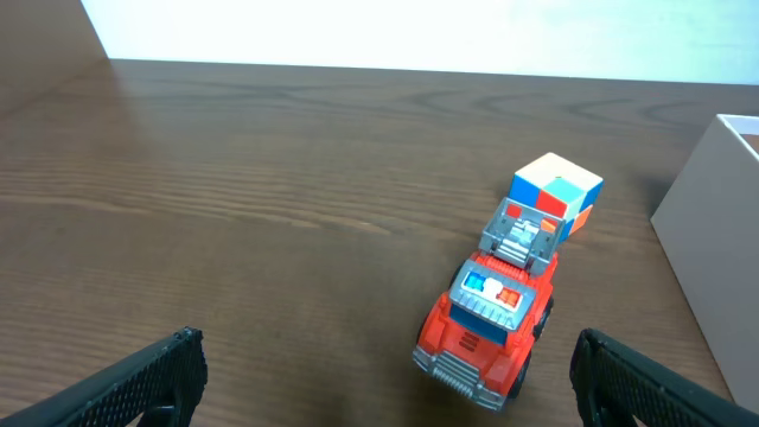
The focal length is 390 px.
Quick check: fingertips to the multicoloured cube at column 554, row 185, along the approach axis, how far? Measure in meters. Close to 0.203m.
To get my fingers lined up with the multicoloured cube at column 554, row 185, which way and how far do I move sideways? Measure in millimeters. 132mm to the right or so.
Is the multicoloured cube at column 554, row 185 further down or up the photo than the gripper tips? The multicoloured cube at column 554, row 185 is further up in the photo.
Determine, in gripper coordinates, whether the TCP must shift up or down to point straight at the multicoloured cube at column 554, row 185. Move the gripper down.
